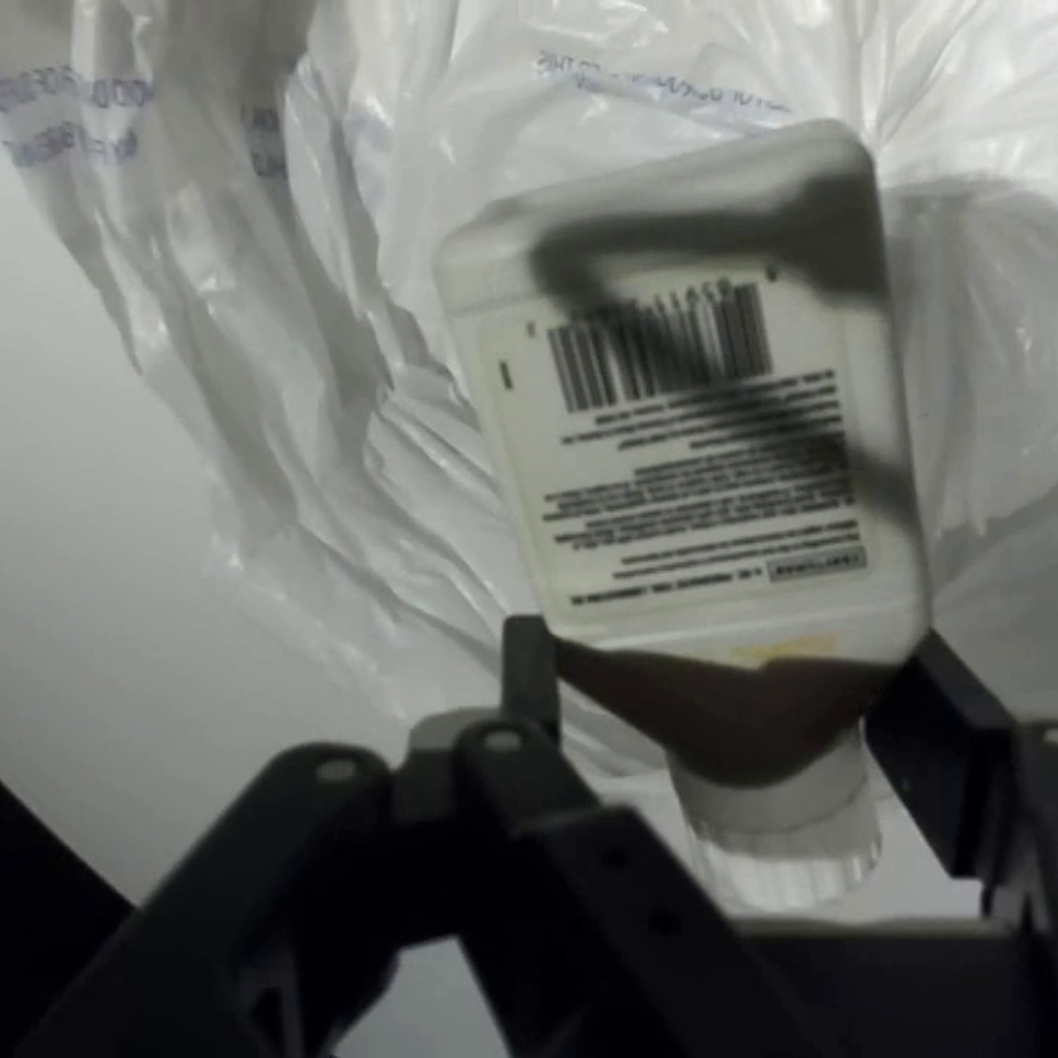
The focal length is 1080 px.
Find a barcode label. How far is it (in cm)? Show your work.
Position in the image: (676, 343)
Edges: (555, 366), (764, 324)
Size in pixels = √((764 − 555)² + (366 − 324)²) = 213 px
Actual size ≈ 2.9 cm
Depth = focal length × actual size ÷ size in pixels = 1080 × 2.9 ÷ 213 = 14.7 cm
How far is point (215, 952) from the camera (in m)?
0.090
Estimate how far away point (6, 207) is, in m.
0.366
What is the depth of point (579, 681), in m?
0.169
